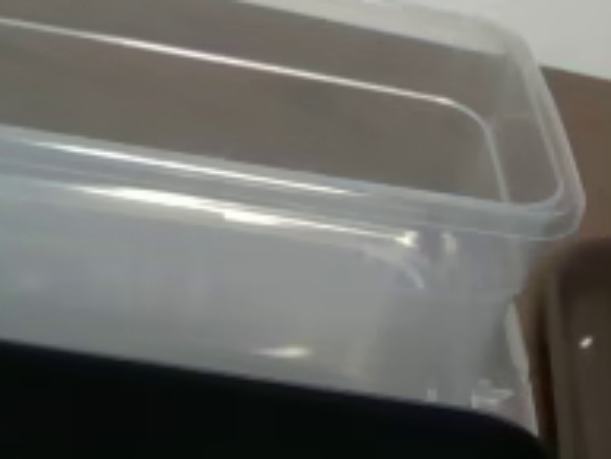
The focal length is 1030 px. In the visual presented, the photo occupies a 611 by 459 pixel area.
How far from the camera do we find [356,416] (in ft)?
0.961

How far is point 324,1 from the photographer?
0.377 m

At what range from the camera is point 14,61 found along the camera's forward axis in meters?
0.388

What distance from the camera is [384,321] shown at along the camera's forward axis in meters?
0.302

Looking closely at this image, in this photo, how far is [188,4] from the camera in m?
0.374

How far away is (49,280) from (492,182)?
146 mm

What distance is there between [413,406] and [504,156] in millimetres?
96

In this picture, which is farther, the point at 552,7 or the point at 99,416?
the point at 552,7

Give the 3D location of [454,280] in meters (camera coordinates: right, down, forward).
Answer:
(0.042, 0.014, 0.286)

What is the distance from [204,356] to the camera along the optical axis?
0.321 meters

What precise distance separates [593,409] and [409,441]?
0.096 metres

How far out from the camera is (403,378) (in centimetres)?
32.4

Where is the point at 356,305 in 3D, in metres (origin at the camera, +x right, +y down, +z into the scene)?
(0.016, 0.022, 0.298)

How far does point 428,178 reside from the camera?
1.284 feet

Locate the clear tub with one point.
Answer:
[49, 134]

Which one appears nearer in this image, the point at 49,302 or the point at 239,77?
the point at 49,302

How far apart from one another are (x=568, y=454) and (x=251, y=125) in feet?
0.540
